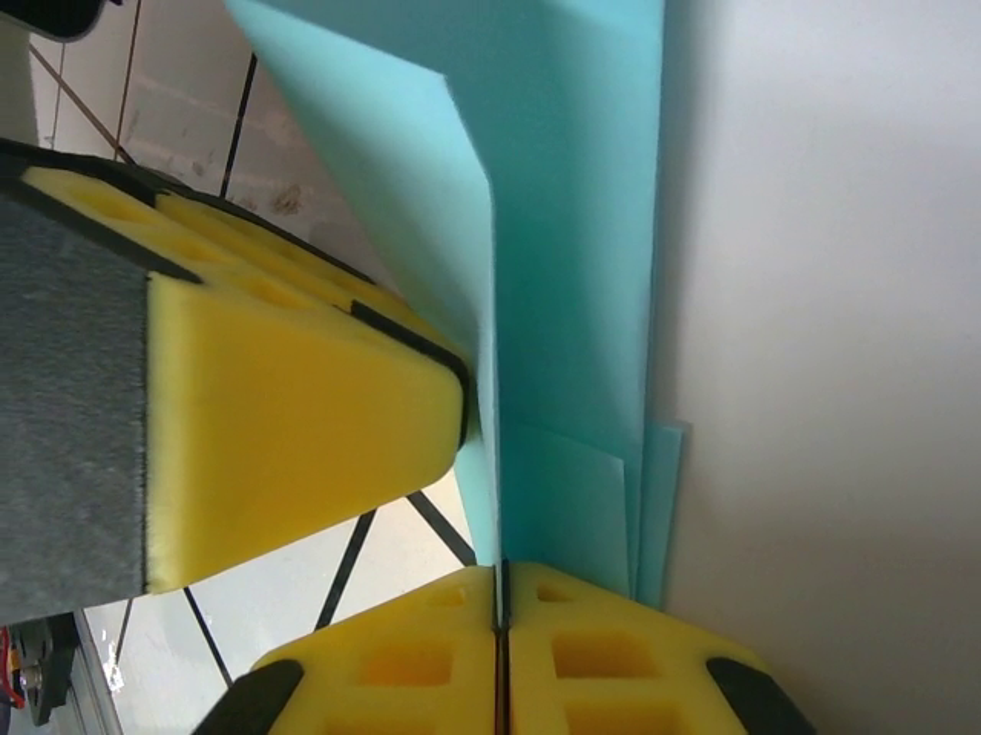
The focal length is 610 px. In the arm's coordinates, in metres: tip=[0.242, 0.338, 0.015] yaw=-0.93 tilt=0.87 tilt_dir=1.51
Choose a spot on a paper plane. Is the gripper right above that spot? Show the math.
Paper plane: at (567, 305)
Where the gripper would land: (526, 588)
Offset right in the image ≈ 0.014 m
Offset up in the image ≈ 0.044 m
Image right, in the arm's axes = (cos(yaw), sin(yaw)) = (cos(-0.93), sin(-0.93)) = (0.598, -0.802)
Image up, in the arm's axes = (-sin(yaw), cos(yaw)) = (0.802, 0.598)
Move = offset right × image right + offset up × image up = 0.014 × (0.598, -0.802) + 0.044 × (0.802, 0.598) = (0.044, 0.015) m
New position = tip + move = (0.242, 0.338) + (0.044, 0.015) = (0.286, 0.353) m
Distance to move = √(0.044² + 0.015²) = 0.046 m
Lined up (within 0.02 m)? 0.046 ≥ 0.02, so no
